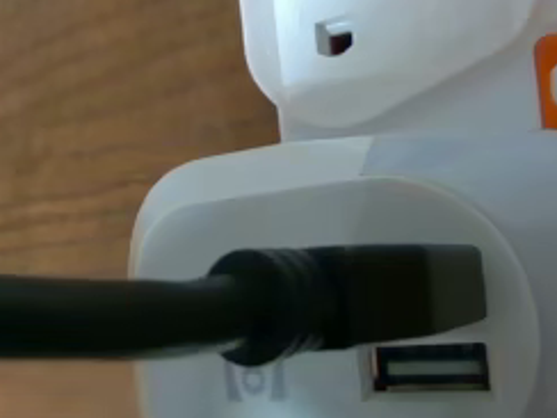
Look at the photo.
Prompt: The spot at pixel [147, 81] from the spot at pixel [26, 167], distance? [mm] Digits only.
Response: 42

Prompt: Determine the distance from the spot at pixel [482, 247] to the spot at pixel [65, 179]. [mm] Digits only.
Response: 125

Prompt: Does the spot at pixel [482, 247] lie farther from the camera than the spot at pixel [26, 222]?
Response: no

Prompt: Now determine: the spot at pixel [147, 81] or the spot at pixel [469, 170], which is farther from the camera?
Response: spot at pixel [147, 81]

